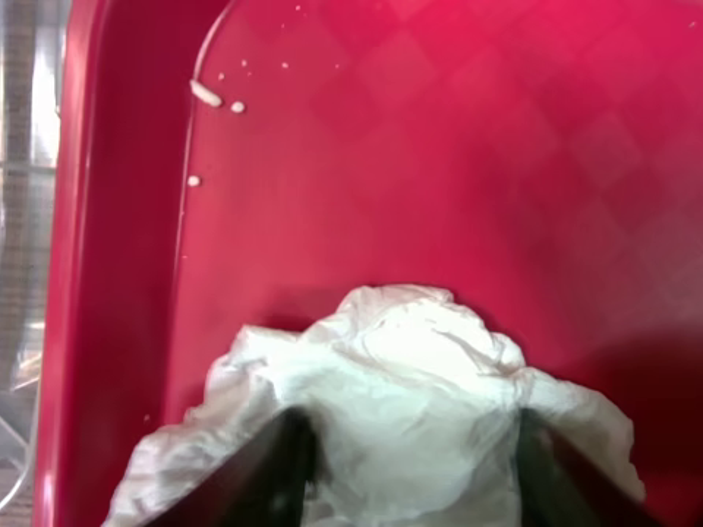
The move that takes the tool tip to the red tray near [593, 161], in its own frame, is 39 mm to the right, 48 mm up and 29 mm forward.
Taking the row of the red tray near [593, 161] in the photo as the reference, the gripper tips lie below it.
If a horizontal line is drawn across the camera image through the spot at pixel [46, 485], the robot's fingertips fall above it.
